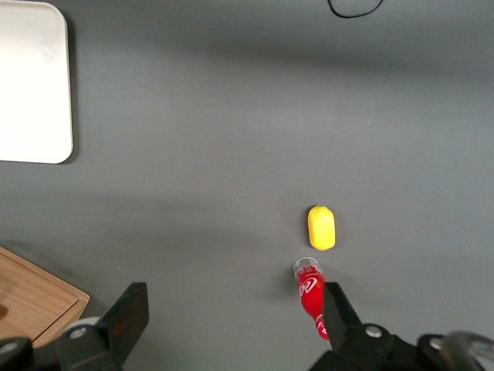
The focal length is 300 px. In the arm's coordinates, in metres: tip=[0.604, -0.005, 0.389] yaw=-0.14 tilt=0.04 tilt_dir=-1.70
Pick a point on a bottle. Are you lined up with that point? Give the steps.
Bottle: at (307, 272)
Spot straight below the gripper: (246, 179)
Error right in the picture ≈ 0.105 m
Error up in the picture ≈ -0.159 m
Picture right, in the arm's axes = (cos(yaw), sin(yaw)) = (cos(-0.14), sin(-0.14)) = (0.990, -0.140)
Picture up, in the arm's axes = (-sin(yaw), cos(yaw)) = (0.140, 0.990)
Move = error right × picture right + error up × picture up = 0.105 × (0.990, -0.140) + (-0.159) × (0.140, 0.990) = (0.082, -0.172) m
Goal = tip + move = (0.604, -0.005) + (0.082, -0.172) = (0.686, -0.177) m
Length of the move = √(0.082² + (-0.172)²) = 0.191 m
Lined up (within 0.02 m)? 0.191 ≥ 0.02, so no
